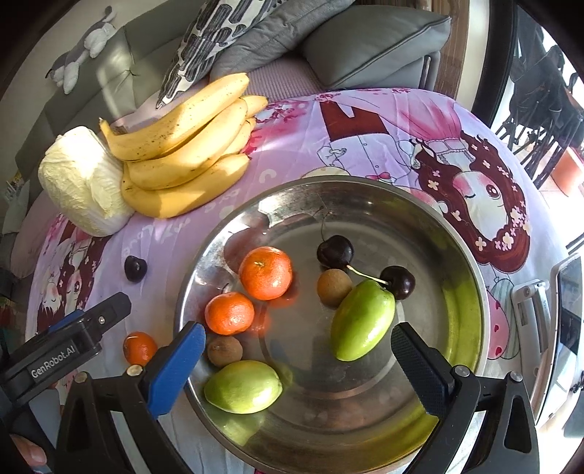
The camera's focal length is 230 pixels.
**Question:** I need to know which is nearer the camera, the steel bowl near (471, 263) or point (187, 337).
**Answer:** Point (187, 337).

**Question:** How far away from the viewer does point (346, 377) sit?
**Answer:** 14.5 centimetres.

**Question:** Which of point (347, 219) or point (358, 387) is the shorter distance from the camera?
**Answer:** Point (358, 387).

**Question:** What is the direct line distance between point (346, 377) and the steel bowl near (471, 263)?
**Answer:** 12.6 centimetres.

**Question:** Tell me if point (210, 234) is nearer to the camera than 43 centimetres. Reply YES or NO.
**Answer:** YES.

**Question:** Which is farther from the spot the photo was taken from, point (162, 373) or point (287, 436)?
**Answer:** Point (287, 436).

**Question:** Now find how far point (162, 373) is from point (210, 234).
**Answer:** 13.2 centimetres.

